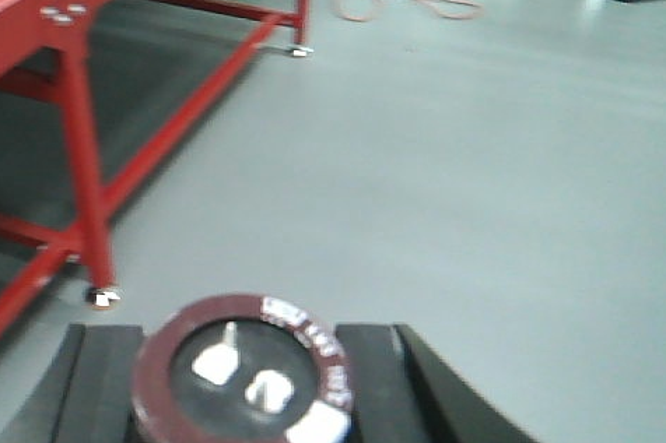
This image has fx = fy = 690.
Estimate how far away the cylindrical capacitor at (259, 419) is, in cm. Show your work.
Actual span ~ 3.0 cm
Edges: (136, 419), (349, 419)
Span in the image = 349 - 136 = 213 px
Depth = focal length * actual span / span in the image = 690 * 3.0 / 213 = 9.7 cm
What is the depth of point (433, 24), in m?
2.743
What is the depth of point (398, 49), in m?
2.570
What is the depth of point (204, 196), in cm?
189.4
